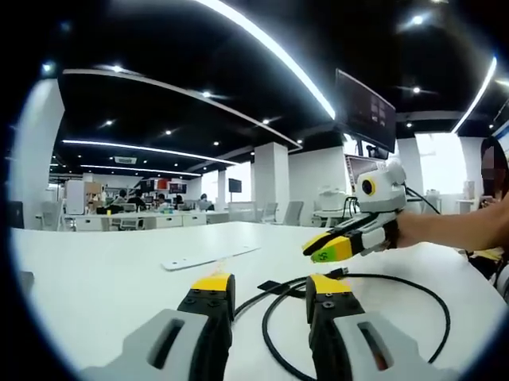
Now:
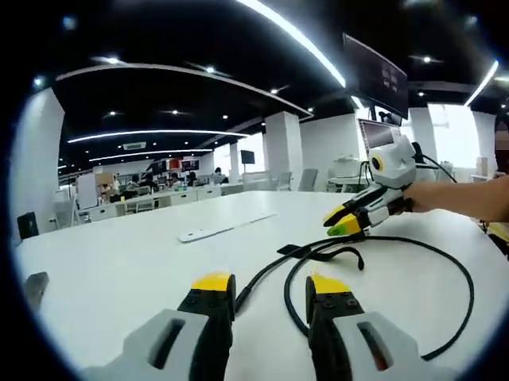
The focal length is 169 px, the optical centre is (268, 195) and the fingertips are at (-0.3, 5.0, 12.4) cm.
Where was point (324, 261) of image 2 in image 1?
[301, 298]
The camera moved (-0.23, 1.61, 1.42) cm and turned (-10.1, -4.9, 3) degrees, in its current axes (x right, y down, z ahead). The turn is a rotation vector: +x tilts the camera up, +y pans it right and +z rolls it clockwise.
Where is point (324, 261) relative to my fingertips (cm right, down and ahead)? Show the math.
Match in image 1: (301, 298)
Lens distortion: too large to triangulate
Depth by eye: about 20.7 cm
Right of the camera: about 7.6 cm
Down from the camera: about 8.9 cm
Offset = (right, down, depth) - fingertips = (7.6, 8.9, 20.7) - (-0.3, 5.0, 12.4) = (7.9, 3.9, 8.3) cm
Would closing now pinch that exact spot? no
